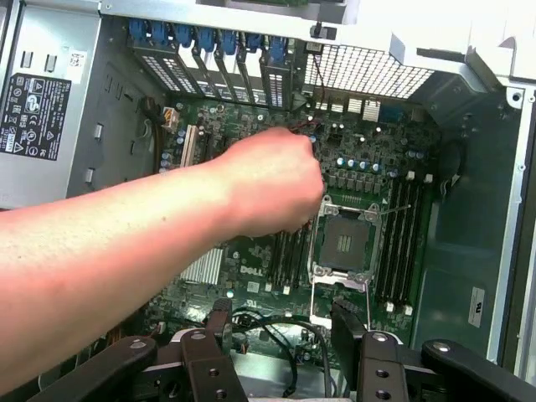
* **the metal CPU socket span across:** 48 mm.
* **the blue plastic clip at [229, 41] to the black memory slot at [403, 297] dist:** 319 mm.
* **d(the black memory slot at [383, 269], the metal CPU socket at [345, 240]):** 53 mm.
